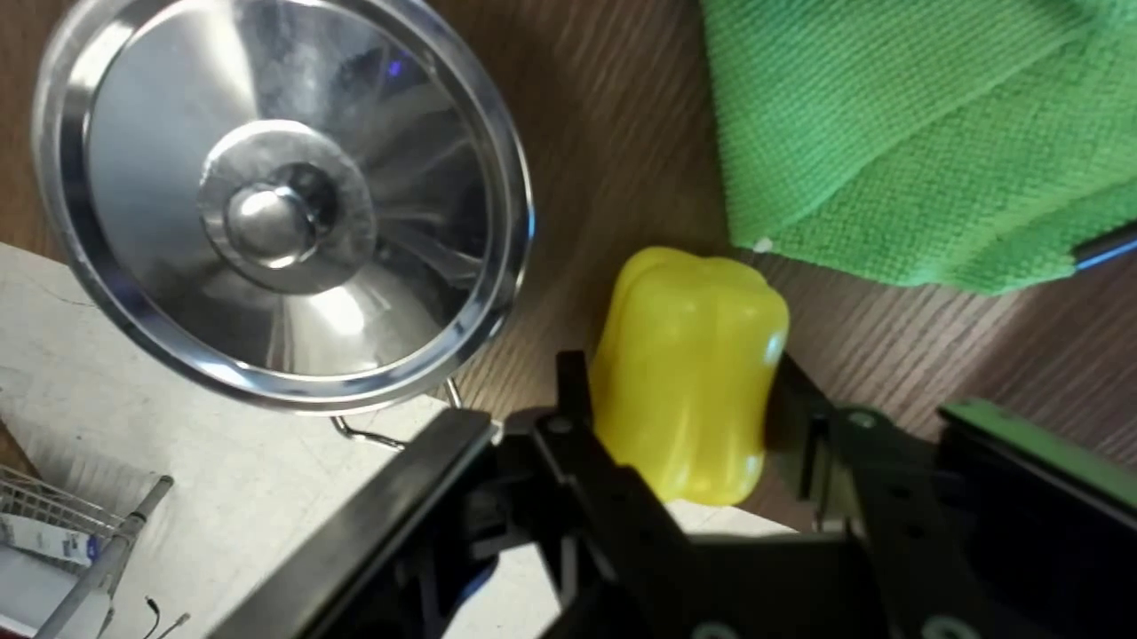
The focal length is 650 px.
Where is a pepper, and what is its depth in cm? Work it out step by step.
Pixel: (688, 373)
Endpoints: (591, 360), (769, 393)
Span in the image = √((769 − 591)² + (393 − 360)²) = 181 px
Physical span ≈ 4.2 cm
Distance = focal length × physical span ÷ span in the image = 650 × 4.2 ÷ 181 = 15.1 cm
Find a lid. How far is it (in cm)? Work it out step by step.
Pixel: (283, 88)
Endpoints: (47, 207), (532, 207)
Span in the image = 532 − 47 = 485 px
Physical span ≈ 9.7 cm
Distance = focal length × physical span ÷ span in the image = 650 × 9.7 ÷ 485 = 13.0 cm
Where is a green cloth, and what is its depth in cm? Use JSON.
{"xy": [888, 134], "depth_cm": 13.7}
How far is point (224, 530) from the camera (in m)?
1.220
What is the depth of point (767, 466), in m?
0.196
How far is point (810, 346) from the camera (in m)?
0.175
